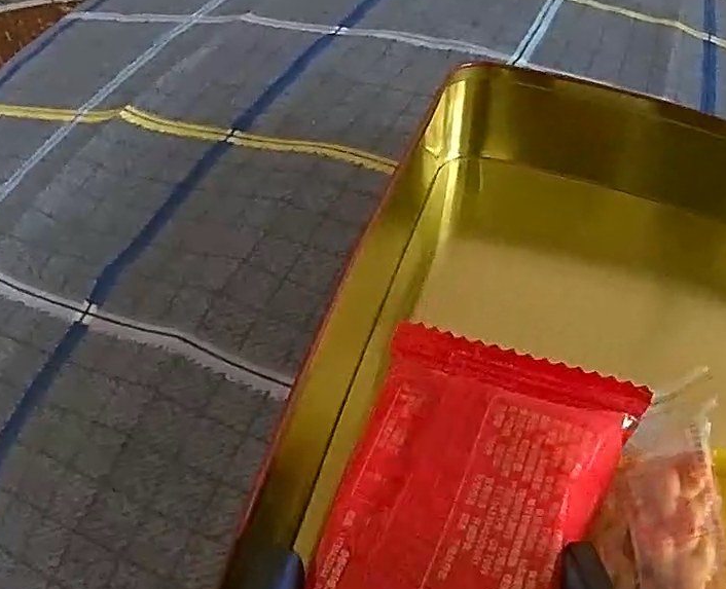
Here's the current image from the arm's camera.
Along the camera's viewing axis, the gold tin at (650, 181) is 233 millimeters out.
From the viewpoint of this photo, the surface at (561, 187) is 244 millimeters away.
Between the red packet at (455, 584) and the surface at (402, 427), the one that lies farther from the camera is the surface at (402, 427).
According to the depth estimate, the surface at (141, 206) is 257 millimeters from the camera.
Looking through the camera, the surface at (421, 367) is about 136 millimeters away.
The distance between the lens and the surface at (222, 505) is 173 millimeters.
